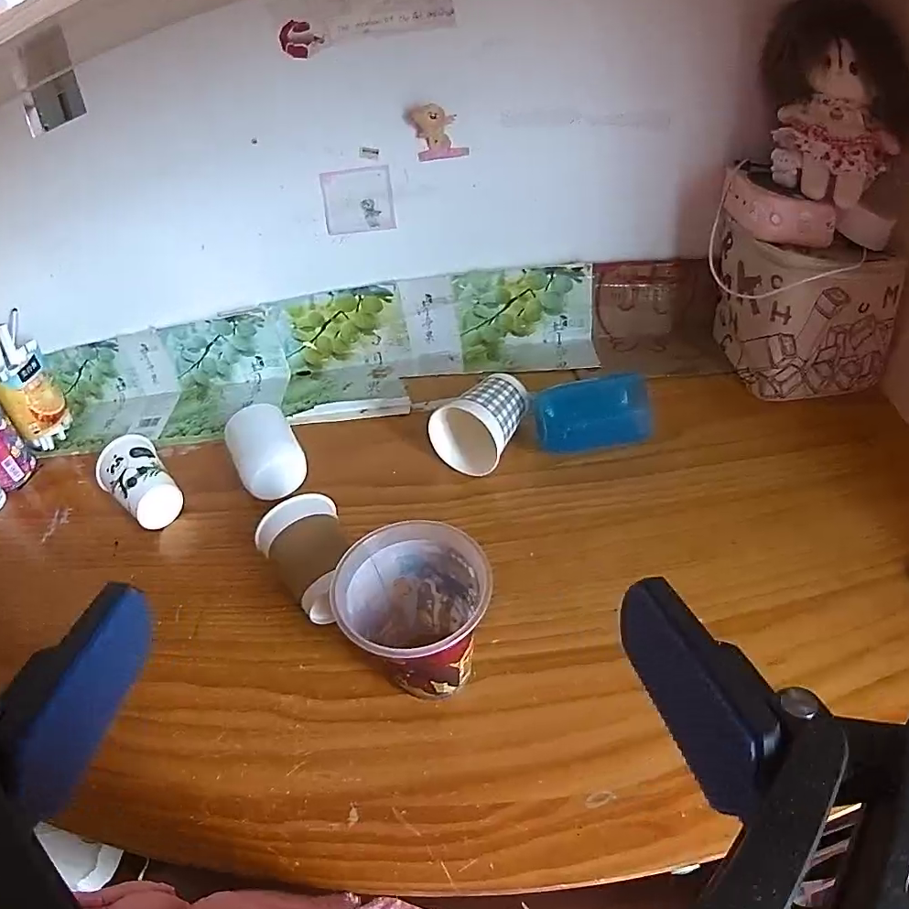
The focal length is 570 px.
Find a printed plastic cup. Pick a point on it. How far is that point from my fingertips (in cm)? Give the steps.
Where the fingertips would meet: pixel (392, 575), depth ≈ 12.9 cm
Printed plastic cup: pixel (469, 432), depth ≈ 50.4 cm
Ahead = object depth - fingertip depth = 50.4 - 12.9 = 37.5 cm
Right of the fingertips ≈ 7.2 cm
Down from the fingertips ≈ -2.5 cm
Straight-line distance = √(ahead² + right² + down²) = √(37.5² + 7.2² + (-2.5)²) = 38.3 cm
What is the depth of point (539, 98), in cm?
47.0
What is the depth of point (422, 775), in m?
0.316
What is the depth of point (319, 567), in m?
0.399
